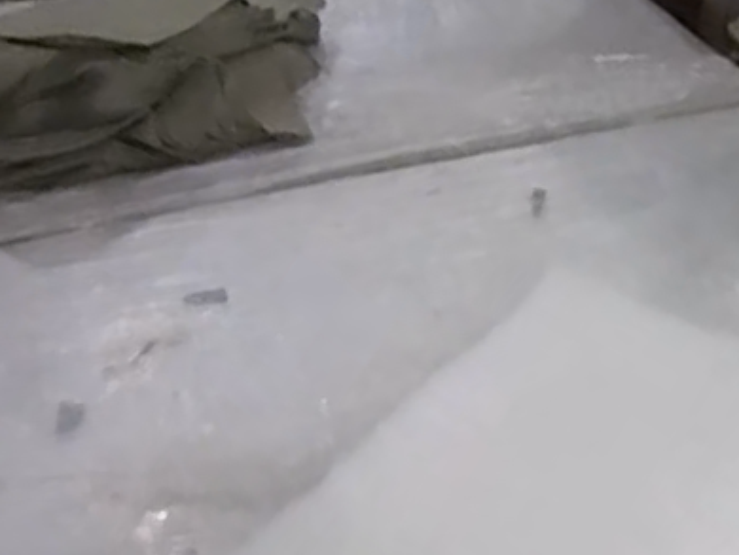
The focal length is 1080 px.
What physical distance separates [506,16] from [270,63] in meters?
0.442

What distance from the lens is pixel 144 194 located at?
4.508 ft

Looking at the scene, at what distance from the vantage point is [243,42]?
1.458 metres

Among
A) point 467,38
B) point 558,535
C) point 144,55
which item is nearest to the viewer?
point 558,535

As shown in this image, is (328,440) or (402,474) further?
(328,440)

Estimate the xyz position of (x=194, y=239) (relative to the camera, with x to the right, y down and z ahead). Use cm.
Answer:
(-21.5, -4.7, 130.0)

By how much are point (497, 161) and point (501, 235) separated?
0.565ft

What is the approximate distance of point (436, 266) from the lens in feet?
4.048

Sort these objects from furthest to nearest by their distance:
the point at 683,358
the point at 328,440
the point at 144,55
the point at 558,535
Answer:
the point at 144,55
the point at 328,440
the point at 683,358
the point at 558,535

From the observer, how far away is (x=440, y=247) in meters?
1.262

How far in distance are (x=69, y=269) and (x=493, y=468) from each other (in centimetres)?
64.1

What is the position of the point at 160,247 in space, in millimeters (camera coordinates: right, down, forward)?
(-256, -37, 1293)

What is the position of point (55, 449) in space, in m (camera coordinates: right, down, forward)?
(-0.310, 0.169, 1.040)

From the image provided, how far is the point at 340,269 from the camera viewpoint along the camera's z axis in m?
1.227

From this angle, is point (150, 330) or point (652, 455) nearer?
point (652, 455)

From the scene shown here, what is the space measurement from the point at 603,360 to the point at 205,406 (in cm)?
40.4

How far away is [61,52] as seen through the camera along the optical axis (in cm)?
131.6

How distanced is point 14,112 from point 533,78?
739 mm

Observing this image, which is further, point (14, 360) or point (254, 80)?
point (254, 80)

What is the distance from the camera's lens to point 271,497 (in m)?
0.996

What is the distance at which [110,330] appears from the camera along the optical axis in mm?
1168

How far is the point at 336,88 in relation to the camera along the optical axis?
5.062ft

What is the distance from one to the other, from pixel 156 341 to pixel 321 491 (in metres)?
0.382
